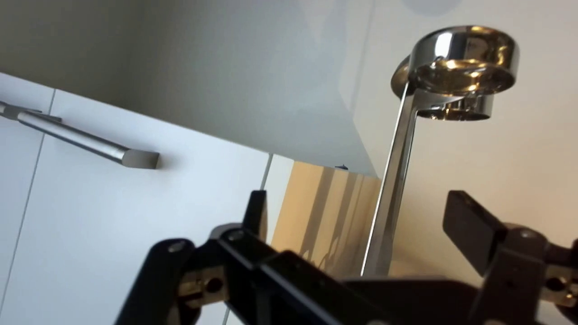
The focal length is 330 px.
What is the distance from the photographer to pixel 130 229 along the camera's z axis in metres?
0.313

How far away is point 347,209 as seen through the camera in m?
0.410

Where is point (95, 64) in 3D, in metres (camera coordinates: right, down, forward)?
(-0.434, -0.220, 0.735)

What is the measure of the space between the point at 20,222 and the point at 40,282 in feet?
0.265

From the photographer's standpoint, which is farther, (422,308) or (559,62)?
(559,62)

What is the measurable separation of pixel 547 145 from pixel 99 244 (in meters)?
0.556

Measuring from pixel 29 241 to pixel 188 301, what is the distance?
15.34 inches

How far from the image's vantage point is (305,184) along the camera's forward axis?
271 mm

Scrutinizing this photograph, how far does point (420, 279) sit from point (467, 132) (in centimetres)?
45.4

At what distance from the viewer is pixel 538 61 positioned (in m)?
0.459

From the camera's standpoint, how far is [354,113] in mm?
563

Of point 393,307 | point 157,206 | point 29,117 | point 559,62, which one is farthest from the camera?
point 559,62

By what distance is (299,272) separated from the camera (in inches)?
3.52

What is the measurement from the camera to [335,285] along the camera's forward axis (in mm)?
84

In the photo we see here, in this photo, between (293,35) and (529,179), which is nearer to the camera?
(529,179)

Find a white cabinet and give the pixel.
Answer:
(180, 203)

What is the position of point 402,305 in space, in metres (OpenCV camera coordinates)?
(0.029, 0.037, 0.085)

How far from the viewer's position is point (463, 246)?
142 mm
